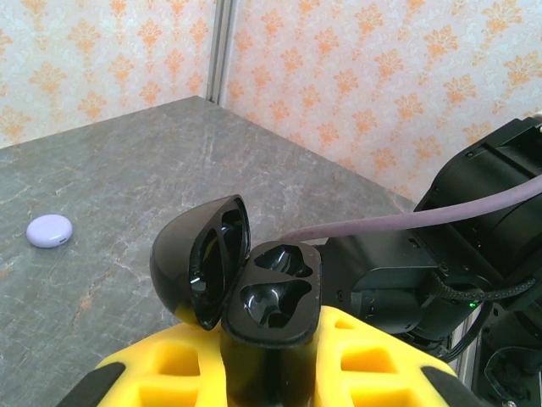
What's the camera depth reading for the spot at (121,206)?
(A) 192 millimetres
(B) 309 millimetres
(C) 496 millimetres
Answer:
C
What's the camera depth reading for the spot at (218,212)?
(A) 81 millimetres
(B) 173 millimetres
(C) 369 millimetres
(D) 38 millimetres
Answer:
A
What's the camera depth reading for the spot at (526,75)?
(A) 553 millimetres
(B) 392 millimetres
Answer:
A
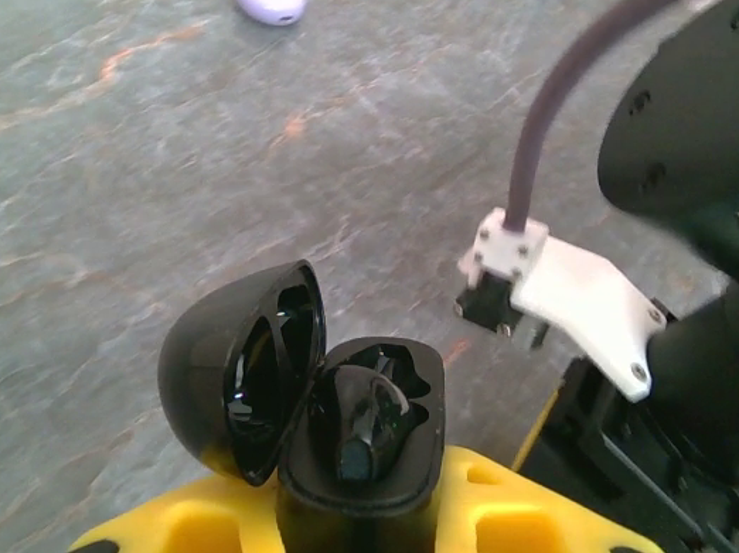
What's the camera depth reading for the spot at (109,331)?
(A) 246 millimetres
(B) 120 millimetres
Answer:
A
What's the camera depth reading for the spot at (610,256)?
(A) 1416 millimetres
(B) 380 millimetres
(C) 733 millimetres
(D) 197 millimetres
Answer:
B
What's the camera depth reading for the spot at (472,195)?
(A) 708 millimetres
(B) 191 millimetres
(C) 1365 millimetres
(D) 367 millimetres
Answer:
D
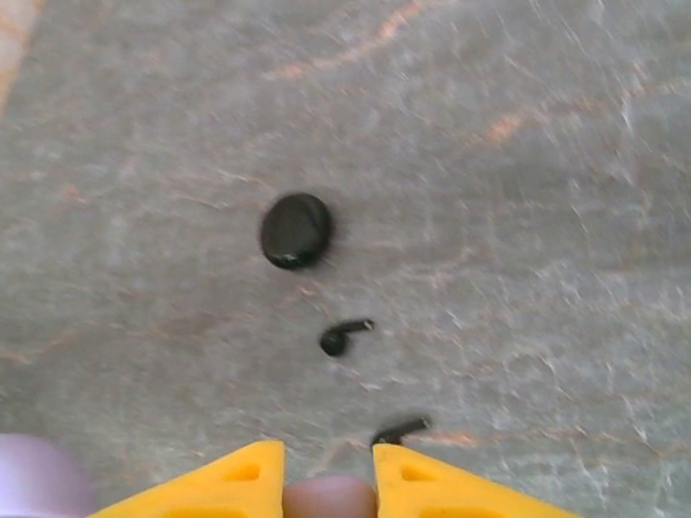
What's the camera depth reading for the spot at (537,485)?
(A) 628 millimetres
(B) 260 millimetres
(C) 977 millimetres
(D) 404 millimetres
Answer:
B
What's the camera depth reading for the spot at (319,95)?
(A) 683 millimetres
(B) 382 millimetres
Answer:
B
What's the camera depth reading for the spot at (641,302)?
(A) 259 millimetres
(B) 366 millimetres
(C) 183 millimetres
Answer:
A
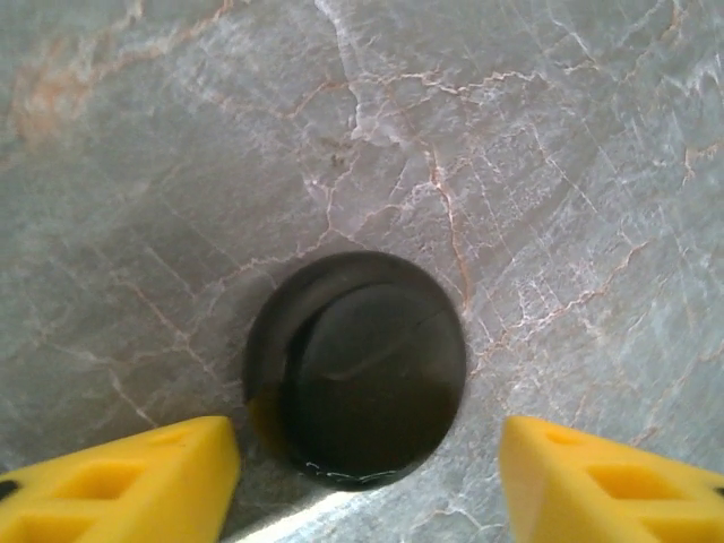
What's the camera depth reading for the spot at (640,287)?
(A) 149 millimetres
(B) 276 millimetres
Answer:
A
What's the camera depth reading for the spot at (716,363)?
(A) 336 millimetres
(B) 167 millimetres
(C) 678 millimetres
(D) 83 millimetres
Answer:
B
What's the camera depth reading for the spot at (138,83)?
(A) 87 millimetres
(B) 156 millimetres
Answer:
A
